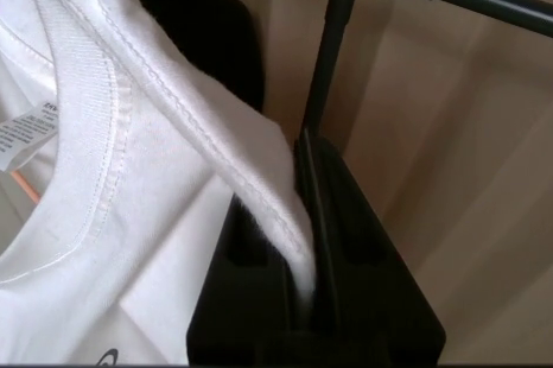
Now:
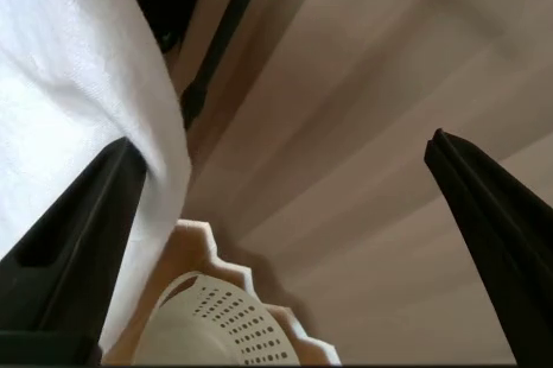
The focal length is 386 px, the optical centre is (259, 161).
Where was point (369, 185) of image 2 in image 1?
[484, 254]
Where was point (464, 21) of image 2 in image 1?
[524, 81]
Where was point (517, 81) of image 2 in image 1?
out of view
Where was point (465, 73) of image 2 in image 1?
[546, 125]
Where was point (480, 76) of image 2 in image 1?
out of view
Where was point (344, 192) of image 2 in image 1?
[459, 266]
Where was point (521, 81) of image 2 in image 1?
out of view
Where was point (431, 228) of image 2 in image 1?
out of view
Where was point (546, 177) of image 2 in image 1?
out of view
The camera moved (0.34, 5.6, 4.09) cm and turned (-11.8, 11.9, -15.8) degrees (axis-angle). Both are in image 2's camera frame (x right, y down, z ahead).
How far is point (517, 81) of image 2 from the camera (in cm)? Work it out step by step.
Match in image 1: out of view, so can't triangulate
Estimated depth ≈ 49.2 cm
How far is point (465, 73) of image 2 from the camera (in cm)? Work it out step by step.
Match in image 1: (546, 125)
Lens distortion: too large to triangulate
Estimated depth ≈ 52.7 cm
